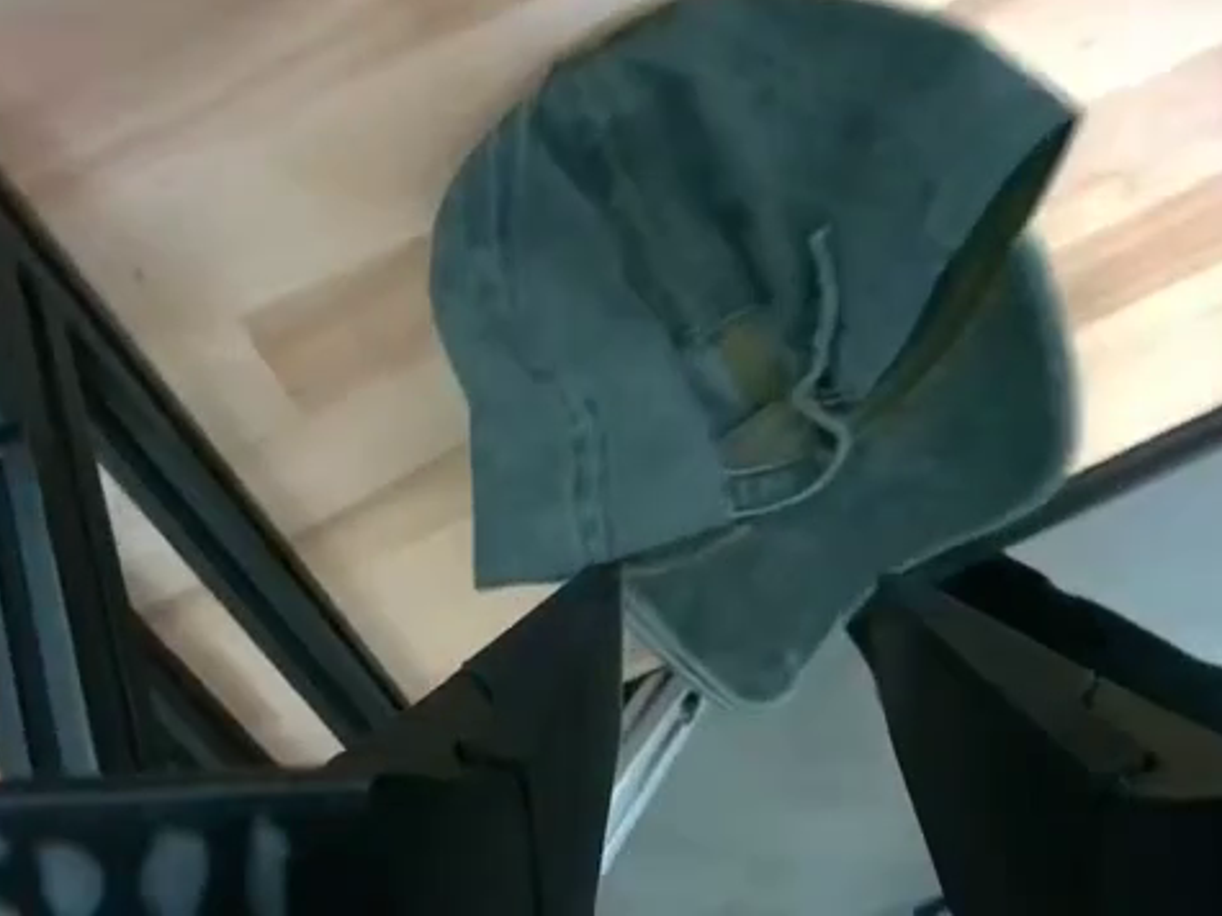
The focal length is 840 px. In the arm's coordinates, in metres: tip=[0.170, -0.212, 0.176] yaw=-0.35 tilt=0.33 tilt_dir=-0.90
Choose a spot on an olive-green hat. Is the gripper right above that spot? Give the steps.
Olive-green hat: pixel (755, 328)
Going straight down, the gripper lands at: (571, 272)
Offset right in the image: about 0.055 m
Offset up in the image: about -0.020 m
Image right, in the arm's axes = (cos(yaw), sin(yaw)) = (cos(-0.35), sin(-0.35)) = (0.939, -0.343)
Image up, in the arm's axes = (-sin(yaw), cos(yaw)) = (0.343, 0.939)
Move = offset right * image right + offset up * image up = 0.055 * (0.939, -0.343) + (-0.020) * (0.343, 0.939) = (0.045, -0.038) m
Target = tip + move = (0.170, -0.212) + (0.045, -0.038) = (0.215, -0.250) m
Distance to move = sqrt(0.045^2 + (-0.038)^2) = 0.059 m
Lined up (within 0.02 m)? 0.059 >= 0.02, so no
